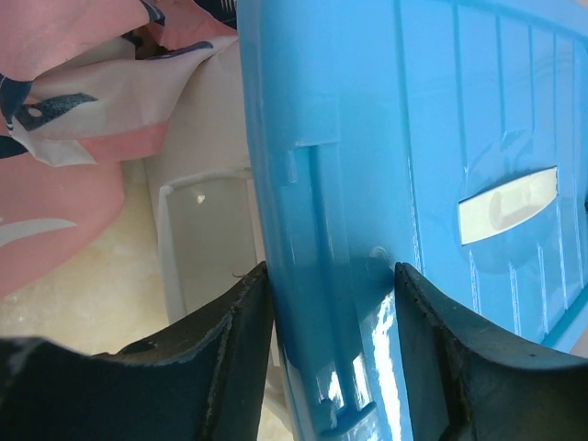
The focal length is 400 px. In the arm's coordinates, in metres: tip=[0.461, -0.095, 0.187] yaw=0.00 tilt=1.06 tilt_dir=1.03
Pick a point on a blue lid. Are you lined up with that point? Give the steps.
Blue lid: pixel (422, 100)
Spot straight below the gripper: (335, 272)
Gap right in the image ≈ 0.032 m
Gap up in the image ≈ 0.067 m
Image right, in the arm's axes = (cos(yaw), sin(yaw)) = (cos(0.00), sin(0.00)) = (1.000, 0.000)
Image up, in the arm's axes = (-sin(yaw), cos(yaw)) = (0.000, 1.000)
Move = gap right · image right + gap up · image up = 0.032 · (1.000, 0.000) + 0.067 · (0.000, 1.000) = (0.032, 0.067) m
Target = tip + move = (0.461, -0.095) + (0.032, 0.067) = (0.493, -0.028) m
Length of the move = √(0.032² + 0.067²) = 0.074 m
Lined up (within 0.02 m)? 0.074 ≥ 0.02, so no
